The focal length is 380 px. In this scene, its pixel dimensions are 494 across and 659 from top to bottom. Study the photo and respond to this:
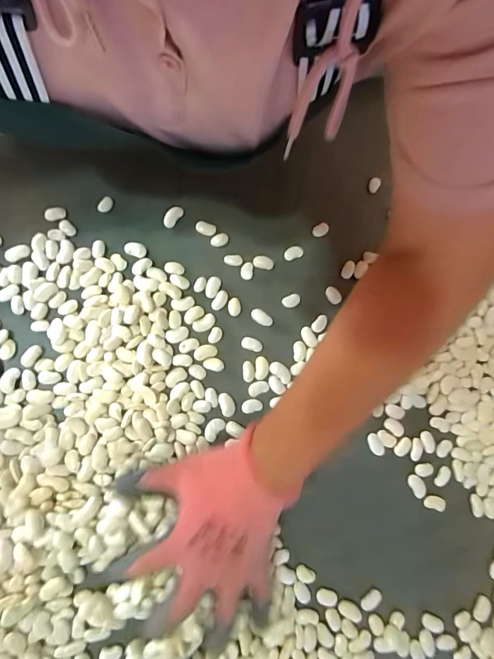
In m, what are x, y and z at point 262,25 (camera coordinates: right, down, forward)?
(0.007, -0.141, 0.177)

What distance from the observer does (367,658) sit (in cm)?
34.7

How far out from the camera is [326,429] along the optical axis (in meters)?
0.268

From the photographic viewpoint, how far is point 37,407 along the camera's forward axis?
34.8cm

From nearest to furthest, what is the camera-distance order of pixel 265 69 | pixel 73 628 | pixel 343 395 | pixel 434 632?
1. pixel 265 69
2. pixel 343 395
3. pixel 73 628
4. pixel 434 632

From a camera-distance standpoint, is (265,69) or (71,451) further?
(71,451)

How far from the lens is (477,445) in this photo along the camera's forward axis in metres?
0.387

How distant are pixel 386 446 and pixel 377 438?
0.012 metres

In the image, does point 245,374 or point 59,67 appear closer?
point 59,67

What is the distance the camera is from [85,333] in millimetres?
365

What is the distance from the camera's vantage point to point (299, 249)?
0.404m

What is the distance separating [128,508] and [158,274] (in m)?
0.217

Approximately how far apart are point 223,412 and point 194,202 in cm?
22.2

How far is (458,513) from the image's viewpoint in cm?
37.9

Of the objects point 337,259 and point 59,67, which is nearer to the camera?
point 59,67

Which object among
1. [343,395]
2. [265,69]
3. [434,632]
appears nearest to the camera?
[265,69]

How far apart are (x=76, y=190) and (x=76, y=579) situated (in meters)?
0.360

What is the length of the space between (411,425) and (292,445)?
0.178 meters

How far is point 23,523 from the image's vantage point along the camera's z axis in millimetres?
314

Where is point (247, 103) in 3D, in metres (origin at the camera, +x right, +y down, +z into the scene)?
(0.000, -0.133, 0.225)

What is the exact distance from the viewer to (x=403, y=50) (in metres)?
0.186

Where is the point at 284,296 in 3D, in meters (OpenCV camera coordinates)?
(0.039, -0.035, 0.398)

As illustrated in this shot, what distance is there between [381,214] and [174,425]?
1.040ft
